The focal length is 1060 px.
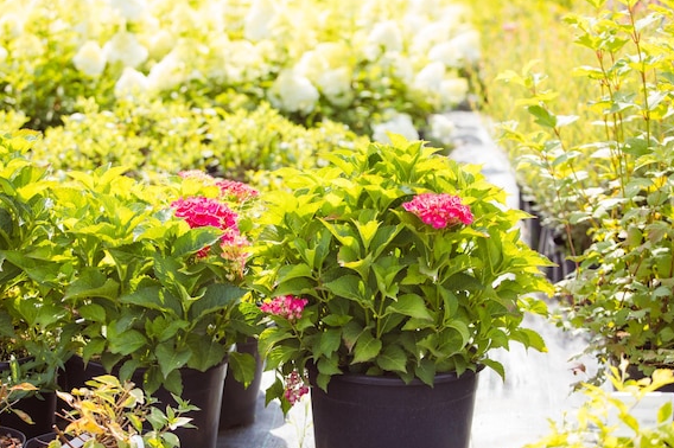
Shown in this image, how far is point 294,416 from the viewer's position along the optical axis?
3650mm

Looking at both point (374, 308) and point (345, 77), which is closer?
point (374, 308)

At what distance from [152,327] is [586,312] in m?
1.39

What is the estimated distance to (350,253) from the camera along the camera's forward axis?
9.11 feet

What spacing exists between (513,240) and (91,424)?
4.07ft

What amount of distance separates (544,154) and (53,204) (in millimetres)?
1566

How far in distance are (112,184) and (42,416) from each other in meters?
0.70

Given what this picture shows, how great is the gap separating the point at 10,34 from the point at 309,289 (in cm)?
417

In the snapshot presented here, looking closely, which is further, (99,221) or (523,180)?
(523,180)

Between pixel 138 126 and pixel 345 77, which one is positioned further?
pixel 345 77

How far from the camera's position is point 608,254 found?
3.37 metres

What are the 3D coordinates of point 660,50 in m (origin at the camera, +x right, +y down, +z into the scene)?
(0.92, -0.49, 3.03)

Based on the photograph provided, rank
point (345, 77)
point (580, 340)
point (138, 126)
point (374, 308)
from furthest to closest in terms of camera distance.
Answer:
1. point (345, 77)
2. point (138, 126)
3. point (580, 340)
4. point (374, 308)

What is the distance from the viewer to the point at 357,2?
25.4 feet

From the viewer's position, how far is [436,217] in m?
2.65

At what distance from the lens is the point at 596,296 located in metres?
3.43

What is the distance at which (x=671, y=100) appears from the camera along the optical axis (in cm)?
324

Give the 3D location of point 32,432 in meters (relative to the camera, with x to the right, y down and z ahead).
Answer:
(-0.87, 0.60, 3.04)

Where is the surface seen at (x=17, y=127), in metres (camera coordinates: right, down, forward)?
(-1.45, -0.44, 4.83)

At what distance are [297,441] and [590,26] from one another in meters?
1.62

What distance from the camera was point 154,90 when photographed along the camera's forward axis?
601 cm

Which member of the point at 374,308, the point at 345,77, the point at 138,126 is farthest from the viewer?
the point at 345,77

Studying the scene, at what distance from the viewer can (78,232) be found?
2818mm
